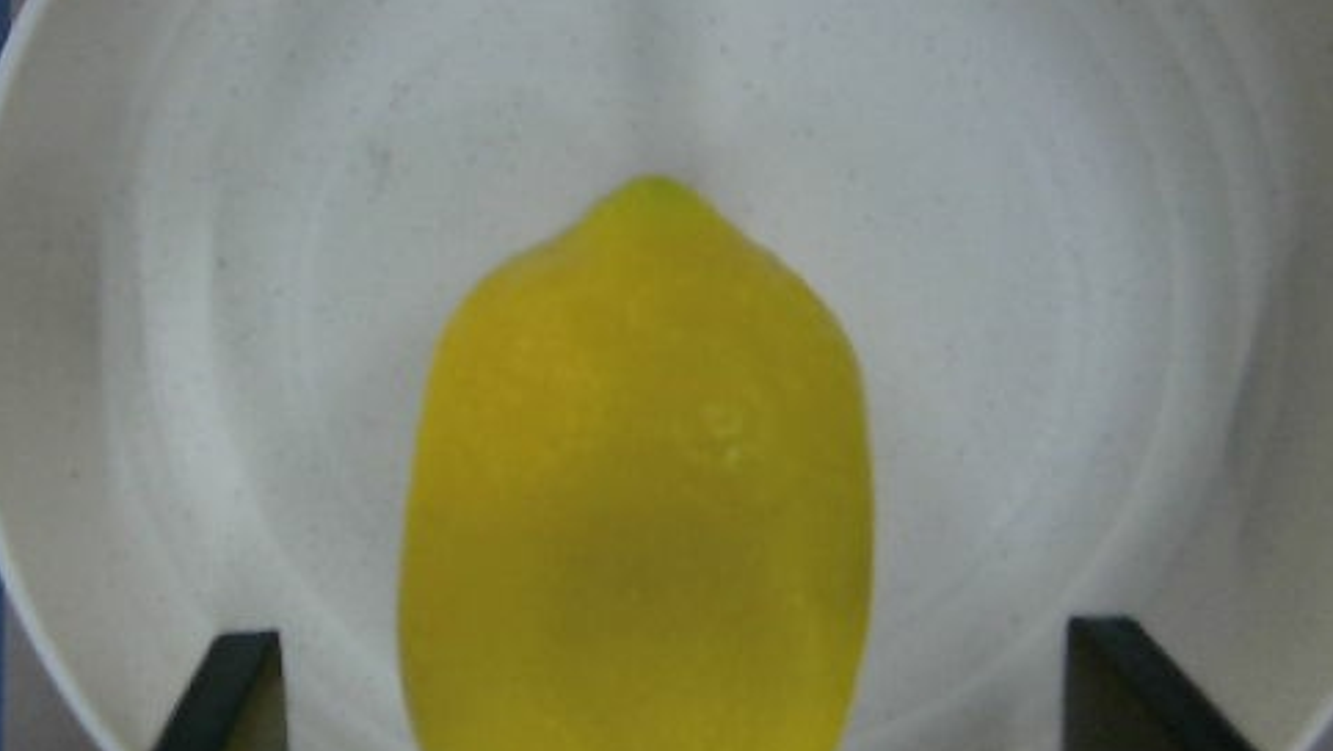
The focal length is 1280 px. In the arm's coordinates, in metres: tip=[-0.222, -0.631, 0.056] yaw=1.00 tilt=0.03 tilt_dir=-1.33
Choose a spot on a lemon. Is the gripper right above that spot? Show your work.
Lemon: at (636, 564)
Spot straight below the gripper: (666, 656)
Error right in the picture ≈ -0.003 m
Error up in the picture ≈ 0.022 m
Picture right, in the arm's axes = (cos(yaw), sin(yaw)) = (cos(1.00), sin(1.00)) = (0.540, 0.841)
Picture up, in the arm's axes = (-sin(yaw), cos(yaw)) = (-0.841, 0.540)
Move = error right × picture right + error up × picture up = -0.003 × (0.540, 0.841) + 0.022 × (-0.841, 0.540) = (-0.020, 0.009) m
New position = tip + move = (-0.222, -0.631) + (-0.020, 0.009) = (-0.242, -0.622) m
Length of the move = √((-0.020)² + 0.009²) = 0.022 m
Lined up (within 0.02 m)? 0.022 ≥ 0.02, so no
